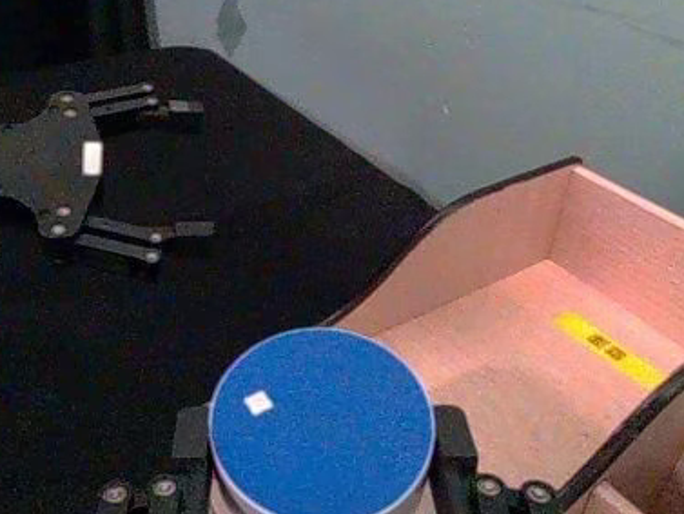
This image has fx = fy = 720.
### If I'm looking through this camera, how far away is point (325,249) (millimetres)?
511mm

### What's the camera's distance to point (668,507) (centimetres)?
29.4cm

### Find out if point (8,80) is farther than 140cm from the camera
no

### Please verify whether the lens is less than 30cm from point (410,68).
no

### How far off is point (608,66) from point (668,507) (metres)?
0.237m

